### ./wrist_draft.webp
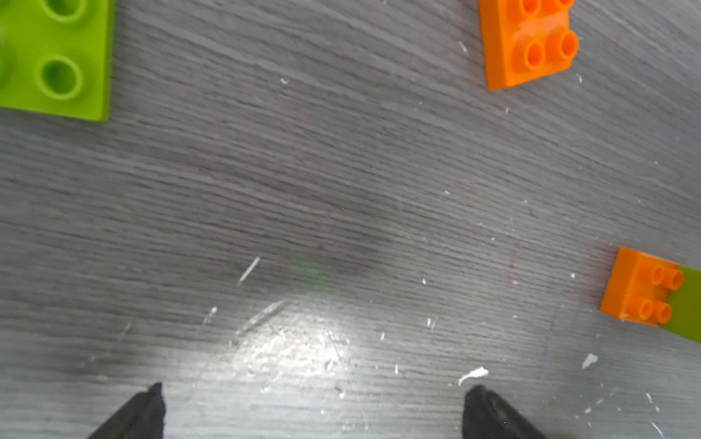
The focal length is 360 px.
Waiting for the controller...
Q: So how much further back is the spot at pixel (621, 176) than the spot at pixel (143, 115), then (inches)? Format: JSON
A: {"estimate_in": 3.7}
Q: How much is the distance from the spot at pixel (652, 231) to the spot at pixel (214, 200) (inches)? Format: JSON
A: {"estimate_in": 8.6}
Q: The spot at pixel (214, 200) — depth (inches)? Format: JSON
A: {"estimate_in": 4.1}
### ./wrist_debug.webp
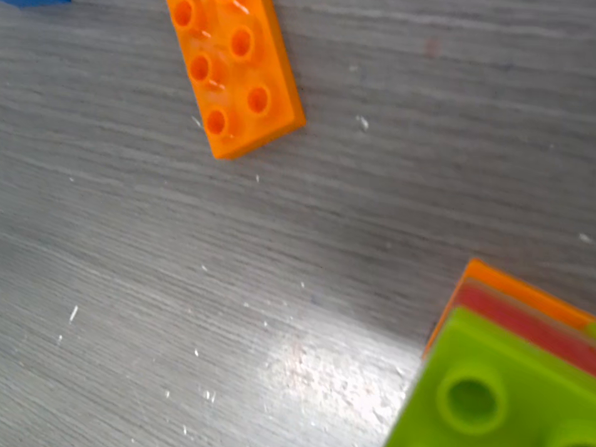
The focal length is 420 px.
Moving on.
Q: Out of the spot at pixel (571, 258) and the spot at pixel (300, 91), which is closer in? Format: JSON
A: {"estimate": "spot at pixel (571, 258)"}
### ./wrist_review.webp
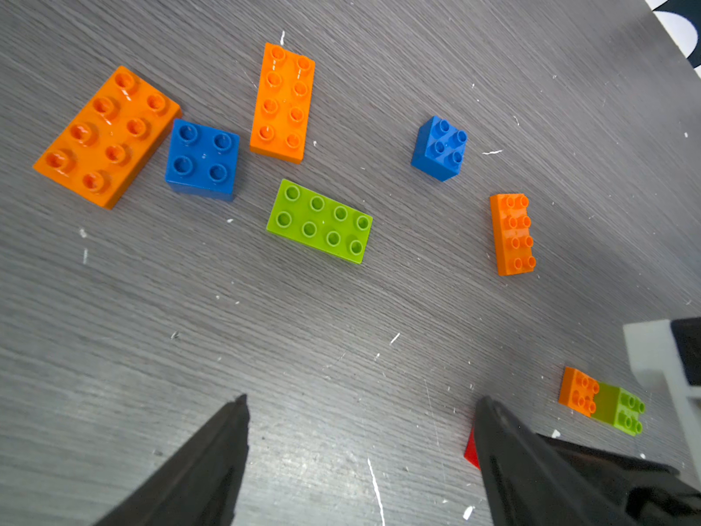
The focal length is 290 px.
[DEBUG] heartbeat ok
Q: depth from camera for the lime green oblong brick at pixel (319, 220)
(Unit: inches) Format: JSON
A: {"estimate_in": 7.3}
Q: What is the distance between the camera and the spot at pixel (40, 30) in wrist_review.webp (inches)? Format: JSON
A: {"estimate_in": 5.8}
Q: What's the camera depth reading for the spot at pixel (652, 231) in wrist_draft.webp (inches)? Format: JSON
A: {"estimate_in": 8.0}
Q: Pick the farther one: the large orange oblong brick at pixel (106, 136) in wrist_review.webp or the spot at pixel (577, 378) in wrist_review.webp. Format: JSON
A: {"estimate": "spot at pixel (577, 378) in wrist_review.webp"}
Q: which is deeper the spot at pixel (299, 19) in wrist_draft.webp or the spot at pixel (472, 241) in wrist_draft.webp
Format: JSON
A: {"estimate": "spot at pixel (472, 241) in wrist_draft.webp"}
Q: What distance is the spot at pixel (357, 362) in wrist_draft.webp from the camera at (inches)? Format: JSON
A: {"estimate_in": 5.4}
